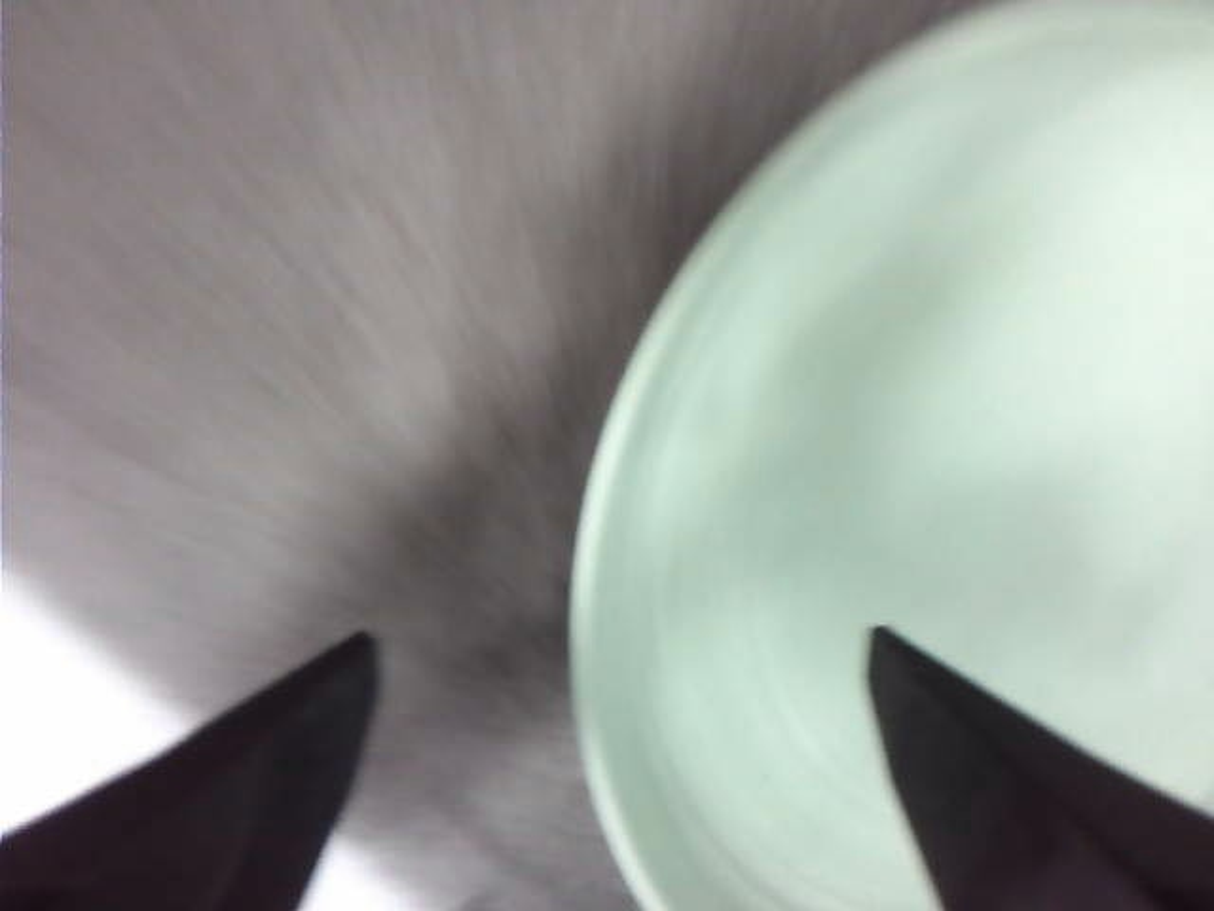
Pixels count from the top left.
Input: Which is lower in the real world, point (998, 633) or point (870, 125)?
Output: Point (998, 633) is lower.
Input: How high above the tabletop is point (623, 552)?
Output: It's 16 millimeters up.
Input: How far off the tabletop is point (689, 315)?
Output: It's 23 millimeters up.
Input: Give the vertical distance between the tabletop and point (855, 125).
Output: Its height is 24 millimeters.
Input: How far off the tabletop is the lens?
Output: It's 155 millimeters up.
